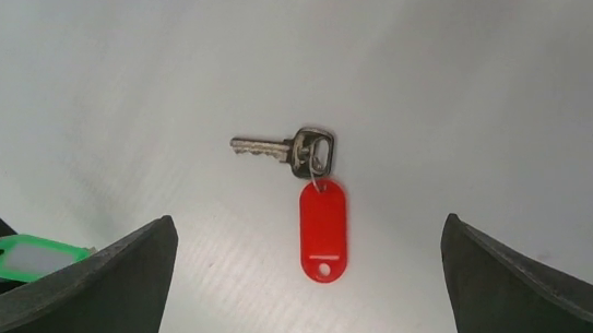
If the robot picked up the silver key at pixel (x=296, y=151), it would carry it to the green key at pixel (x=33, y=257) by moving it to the left in the frame.
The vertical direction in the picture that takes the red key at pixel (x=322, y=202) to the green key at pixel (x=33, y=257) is down.
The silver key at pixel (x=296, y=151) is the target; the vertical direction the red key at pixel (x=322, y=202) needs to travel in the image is up.
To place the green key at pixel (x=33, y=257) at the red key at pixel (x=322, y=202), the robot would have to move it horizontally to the right in the image.
